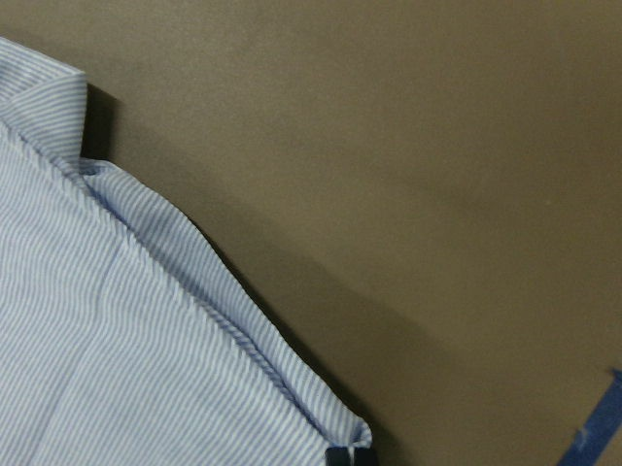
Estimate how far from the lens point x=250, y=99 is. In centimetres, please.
About 19.4 cm

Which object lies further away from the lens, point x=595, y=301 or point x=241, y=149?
Point x=241, y=149

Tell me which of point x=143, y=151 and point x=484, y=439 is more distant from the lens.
Point x=143, y=151

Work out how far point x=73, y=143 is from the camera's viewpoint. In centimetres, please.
About 20.2 cm

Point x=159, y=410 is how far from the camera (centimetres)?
About 18.3 cm

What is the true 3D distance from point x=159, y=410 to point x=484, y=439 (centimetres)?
About 12.8 cm

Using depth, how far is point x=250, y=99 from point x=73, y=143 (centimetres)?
About 8.3 cm

